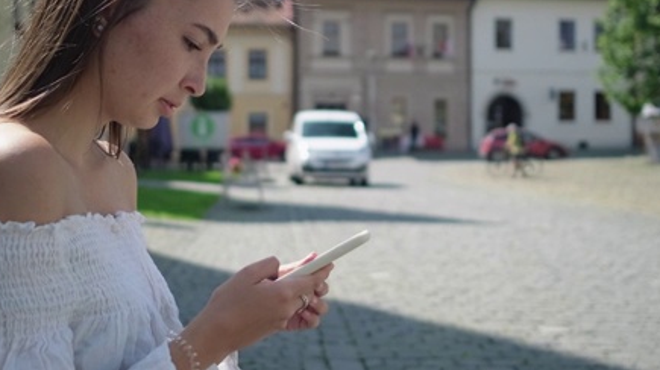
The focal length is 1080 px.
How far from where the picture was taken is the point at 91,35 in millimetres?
1913

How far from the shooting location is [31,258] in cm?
177

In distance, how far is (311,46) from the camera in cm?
4980

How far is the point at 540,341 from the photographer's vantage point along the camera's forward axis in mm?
6086

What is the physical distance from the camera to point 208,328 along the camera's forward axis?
1.89 m

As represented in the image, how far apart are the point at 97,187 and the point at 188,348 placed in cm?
38

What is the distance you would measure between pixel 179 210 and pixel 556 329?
10.2 metres

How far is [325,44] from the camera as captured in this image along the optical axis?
1938 inches

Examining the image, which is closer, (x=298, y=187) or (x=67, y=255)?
(x=67, y=255)

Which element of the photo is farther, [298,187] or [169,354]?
[298,187]

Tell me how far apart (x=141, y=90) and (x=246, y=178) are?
52.6ft

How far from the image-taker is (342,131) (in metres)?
26.9

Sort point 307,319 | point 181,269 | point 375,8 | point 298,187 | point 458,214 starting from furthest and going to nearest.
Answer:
point 375,8 > point 298,187 > point 458,214 > point 181,269 > point 307,319

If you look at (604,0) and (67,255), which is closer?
(67,255)

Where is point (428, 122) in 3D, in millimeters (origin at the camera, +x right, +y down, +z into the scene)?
(4620, -2950, 50615)

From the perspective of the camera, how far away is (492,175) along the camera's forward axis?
30004 mm

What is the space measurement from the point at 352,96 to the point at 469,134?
19.1 ft

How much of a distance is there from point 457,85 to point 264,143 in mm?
11514

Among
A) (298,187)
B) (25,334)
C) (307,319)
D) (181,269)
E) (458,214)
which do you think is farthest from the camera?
(298,187)

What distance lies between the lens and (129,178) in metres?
2.31

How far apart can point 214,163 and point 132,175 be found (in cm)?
3483

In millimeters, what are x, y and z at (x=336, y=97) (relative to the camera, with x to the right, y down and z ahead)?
(281, -4047, 50132)

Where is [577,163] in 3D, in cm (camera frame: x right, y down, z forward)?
(852, -76, 3722)
